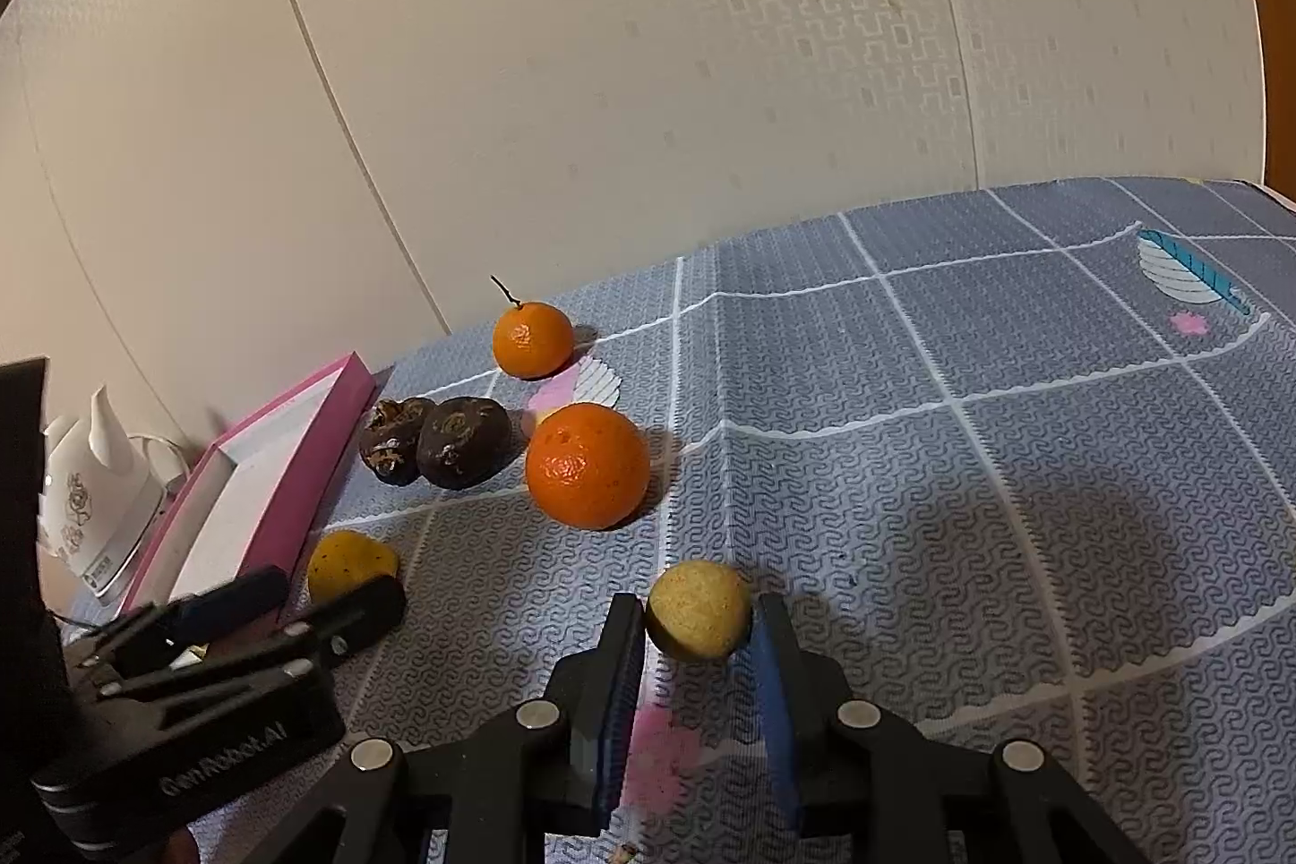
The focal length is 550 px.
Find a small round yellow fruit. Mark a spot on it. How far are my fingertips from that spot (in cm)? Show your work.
Where the fingertips would meet: pixel (701, 612), depth ~ 12.9 cm
Small round yellow fruit: pixel (699, 606), depth ~ 11.3 cm
Ahead = object depth - fingertip depth = 11.3 - 12.9 = -1.6 cm
Right of the fingertips ~ 0.0 cm
Down from the fingertips ~ -0.6 cm
Distance = sqrt(ahead**2 + right**2 + down**2) = sqrt((-1.6)**2 + 0.0**2 + (-0.6)**2) = 1.7 cm
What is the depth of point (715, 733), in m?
0.12
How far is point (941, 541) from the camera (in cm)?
13.5
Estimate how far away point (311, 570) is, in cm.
16.4
